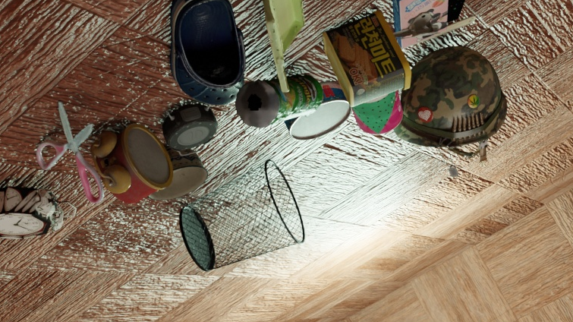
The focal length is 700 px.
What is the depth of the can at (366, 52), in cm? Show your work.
Opposite edges: (351, 21), (384, 97)
Physical span parallel to the image plane ≈ 13.5 cm
Span in the image = √((384 − 351)² + (97 − 21)²) = 83 px
Depth = focal length × physical span / span in the image = 700 × 13.5 / 83 = 113.9 cm
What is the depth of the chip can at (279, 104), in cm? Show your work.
Opposite edges: (235, 107), (324, 93)
Physical span parallel to the image plane ≈ 14.3 cm
Span in the image = √((324 − 235)² + (107 − 93)²) = 90 px
Depth = focal length × physical span / span in the image = 700 × 14.3 / 90 = 111.2 cm
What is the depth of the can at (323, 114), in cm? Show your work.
Opposite edges: (340, 86), (294, 138)
Physical span parallel to the image plane ≈ 13.0 cm
Span in the image = √((340 − 294)² + (138 − 86)²) = 69 px
Depth = focal length × physical span / span in the image = 700 × 13.0 / 69 = 131.9 cm
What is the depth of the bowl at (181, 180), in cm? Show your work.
Opposite edges: (149, 197), (197, 154)
Physical span parallel to the image plane ≈ 11.5 cm
Span in the image = √((197 − 149)² + (197 − 154)²) = 64 px
Depth = focal length × physical span / span in the image = 700 × 11.5 / 64 = 125.8 cm
